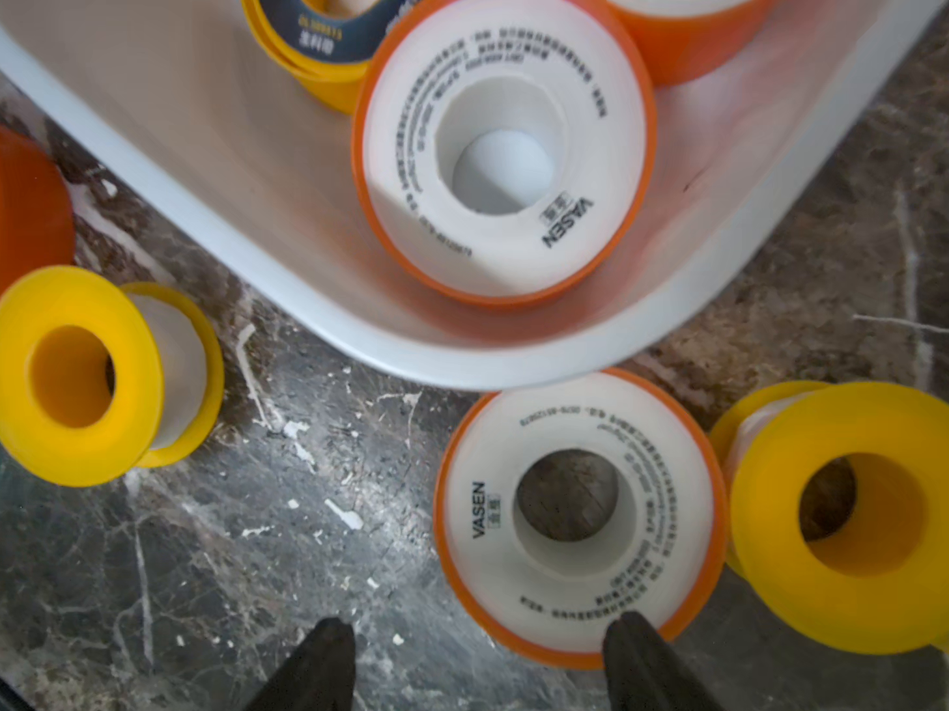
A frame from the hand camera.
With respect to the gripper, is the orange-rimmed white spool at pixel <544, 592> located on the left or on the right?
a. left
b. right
b

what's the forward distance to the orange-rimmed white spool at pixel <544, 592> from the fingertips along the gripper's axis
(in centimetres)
1.7 centimetres

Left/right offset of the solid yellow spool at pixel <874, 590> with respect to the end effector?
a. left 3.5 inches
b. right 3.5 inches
b

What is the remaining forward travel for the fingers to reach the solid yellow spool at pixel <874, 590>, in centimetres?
0.8 centimetres

